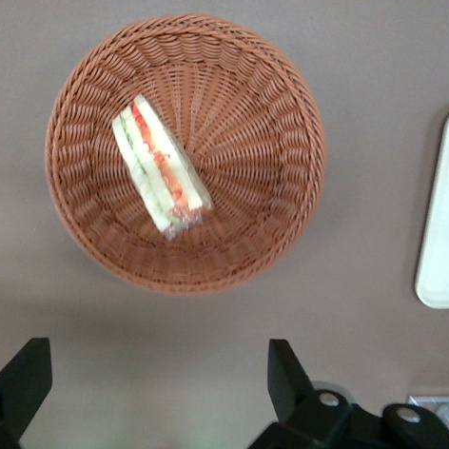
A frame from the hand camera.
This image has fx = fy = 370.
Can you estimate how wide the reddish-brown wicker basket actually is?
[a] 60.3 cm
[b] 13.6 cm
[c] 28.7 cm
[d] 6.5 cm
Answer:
[c] 28.7 cm
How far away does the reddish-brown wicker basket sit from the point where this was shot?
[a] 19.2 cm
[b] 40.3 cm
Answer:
[b] 40.3 cm
